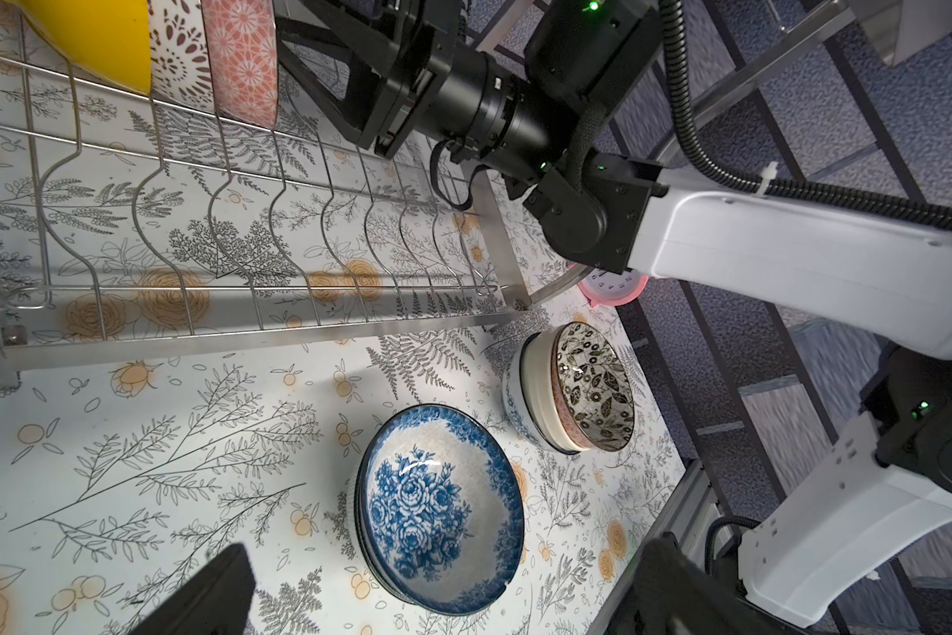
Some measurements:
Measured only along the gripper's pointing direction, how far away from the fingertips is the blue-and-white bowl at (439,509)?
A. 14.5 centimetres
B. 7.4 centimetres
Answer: A.
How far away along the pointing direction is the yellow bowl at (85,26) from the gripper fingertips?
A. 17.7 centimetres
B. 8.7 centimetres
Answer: A.
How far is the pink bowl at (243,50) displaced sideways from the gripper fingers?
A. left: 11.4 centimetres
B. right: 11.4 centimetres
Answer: A.
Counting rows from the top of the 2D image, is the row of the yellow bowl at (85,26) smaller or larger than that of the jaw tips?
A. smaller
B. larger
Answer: A.
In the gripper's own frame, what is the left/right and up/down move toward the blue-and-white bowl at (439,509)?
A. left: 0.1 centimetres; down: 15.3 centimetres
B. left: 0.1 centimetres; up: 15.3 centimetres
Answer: A.
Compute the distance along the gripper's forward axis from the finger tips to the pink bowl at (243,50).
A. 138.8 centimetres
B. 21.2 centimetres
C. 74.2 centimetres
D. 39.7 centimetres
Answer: B.
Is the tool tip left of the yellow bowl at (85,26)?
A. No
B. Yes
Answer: A.
